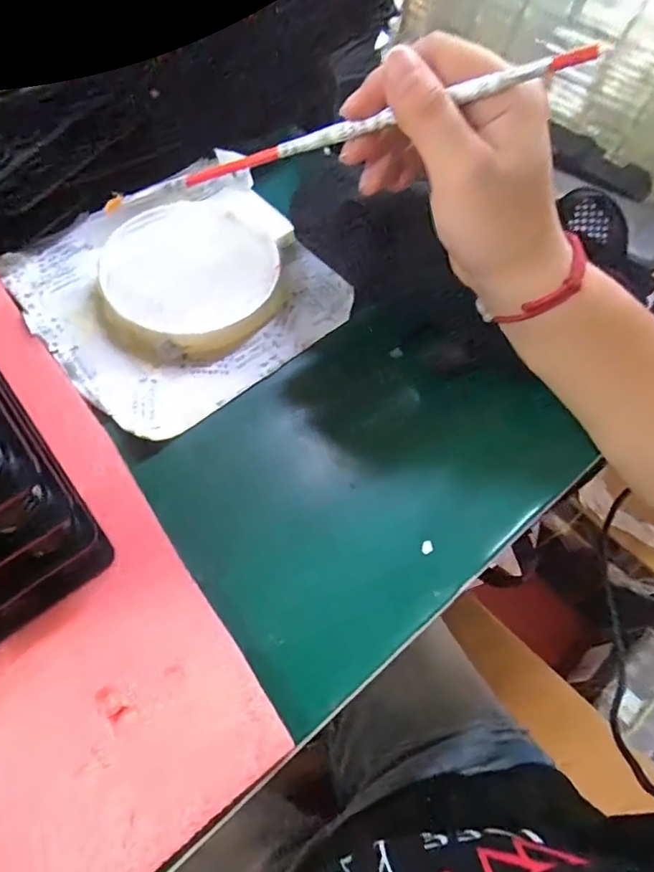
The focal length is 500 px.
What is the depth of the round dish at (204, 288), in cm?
34.4
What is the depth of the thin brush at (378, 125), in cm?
23.9
